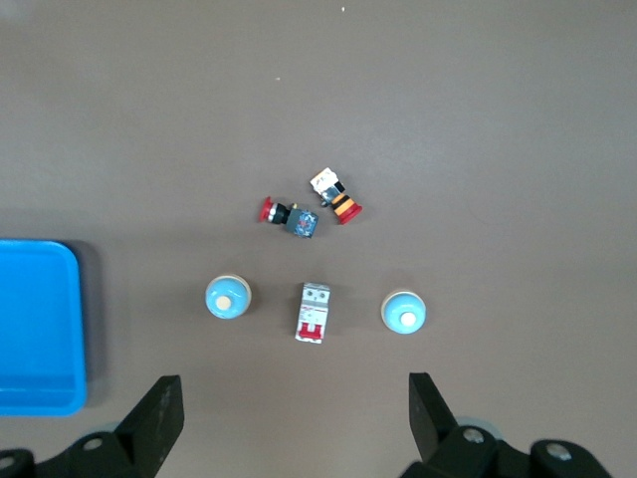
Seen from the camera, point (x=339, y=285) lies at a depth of 22.5 inches.
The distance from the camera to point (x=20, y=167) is 21.5 inches.
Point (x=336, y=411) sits 23.7 inches from the camera.
